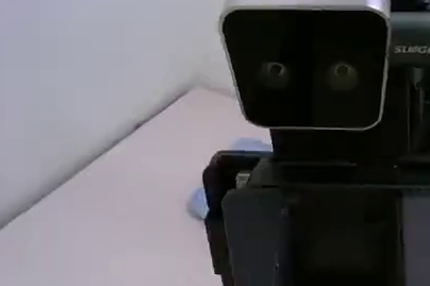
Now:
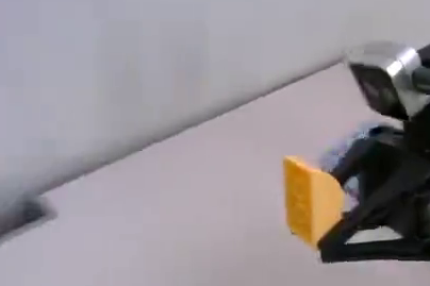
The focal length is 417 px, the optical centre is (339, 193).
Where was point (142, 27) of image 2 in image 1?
out of view
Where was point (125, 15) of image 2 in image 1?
out of view
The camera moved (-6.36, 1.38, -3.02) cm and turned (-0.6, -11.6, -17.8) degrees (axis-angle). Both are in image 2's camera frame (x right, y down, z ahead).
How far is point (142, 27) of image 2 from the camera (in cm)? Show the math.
Same point in image 1: out of view, so can't triangulate
Depth ≈ 42.8 cm
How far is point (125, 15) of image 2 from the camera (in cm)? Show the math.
Same point in image 1: out of view, so can't triangulate
Depth ≈ 40.1 cm
